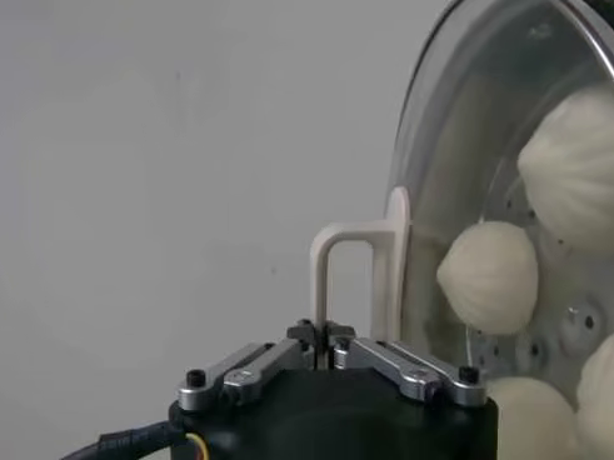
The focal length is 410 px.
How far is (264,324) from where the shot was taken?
1.787 ft

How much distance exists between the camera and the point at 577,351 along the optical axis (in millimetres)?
223

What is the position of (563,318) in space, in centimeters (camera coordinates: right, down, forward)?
(14.6, 5.0, 23.5)

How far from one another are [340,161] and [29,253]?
1.372 ft

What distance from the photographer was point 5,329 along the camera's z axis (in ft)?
1.770

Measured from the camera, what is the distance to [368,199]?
1.690ft

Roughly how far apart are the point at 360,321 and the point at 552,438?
348 millimetres

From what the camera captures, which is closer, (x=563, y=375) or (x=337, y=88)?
(x=563, y=375)

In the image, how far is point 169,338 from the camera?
54.6 centimetres

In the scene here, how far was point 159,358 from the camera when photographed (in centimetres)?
55.2

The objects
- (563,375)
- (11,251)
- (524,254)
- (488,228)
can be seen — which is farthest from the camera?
(11,251)

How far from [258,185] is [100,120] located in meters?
0.206

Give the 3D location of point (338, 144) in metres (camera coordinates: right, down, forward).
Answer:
(0.037, -0.104, 0.501)

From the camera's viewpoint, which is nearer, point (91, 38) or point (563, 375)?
point (563, 375)

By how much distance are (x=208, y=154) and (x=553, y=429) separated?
0.427 m

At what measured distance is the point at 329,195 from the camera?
0.512 m

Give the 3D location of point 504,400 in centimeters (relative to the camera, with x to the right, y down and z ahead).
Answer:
(10.8, 9.3, 22.5)

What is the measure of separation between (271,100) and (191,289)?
0.259 m

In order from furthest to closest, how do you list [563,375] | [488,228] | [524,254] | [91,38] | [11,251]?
[11,251] > [91,38] > [488,228] > [524,254] > [563,375]

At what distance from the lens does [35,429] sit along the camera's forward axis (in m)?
0.567

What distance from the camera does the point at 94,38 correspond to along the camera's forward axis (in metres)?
0.474

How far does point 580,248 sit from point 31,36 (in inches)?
22.86

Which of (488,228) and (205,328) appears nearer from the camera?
(488,228)
